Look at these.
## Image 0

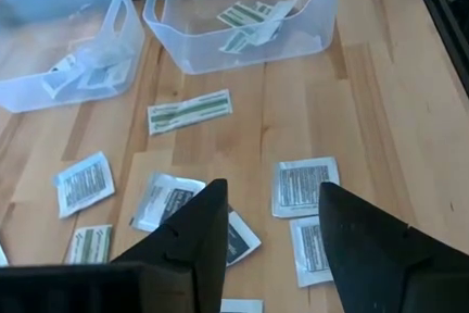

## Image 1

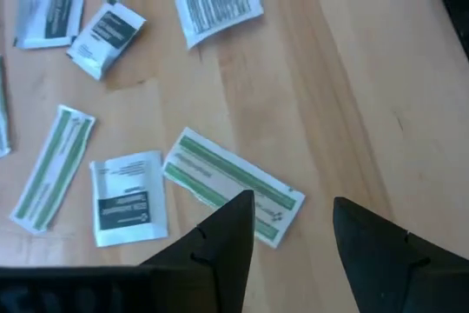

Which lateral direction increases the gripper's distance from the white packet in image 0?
Left

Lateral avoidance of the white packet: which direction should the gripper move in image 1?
Right

